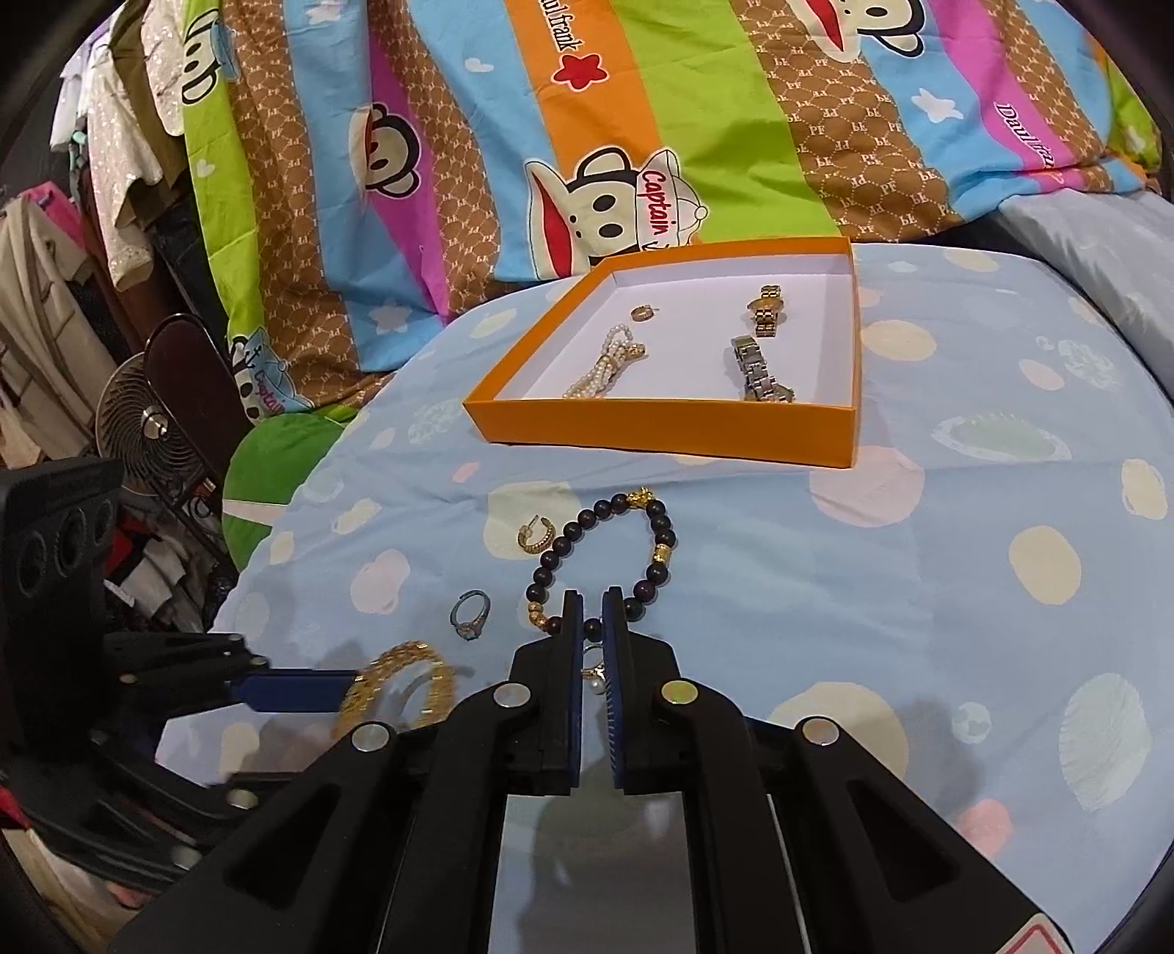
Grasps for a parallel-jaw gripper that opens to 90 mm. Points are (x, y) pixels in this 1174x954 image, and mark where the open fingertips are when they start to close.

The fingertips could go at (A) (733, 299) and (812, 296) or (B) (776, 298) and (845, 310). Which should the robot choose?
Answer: A

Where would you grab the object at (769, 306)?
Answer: [[732, 313], [801, 308]]

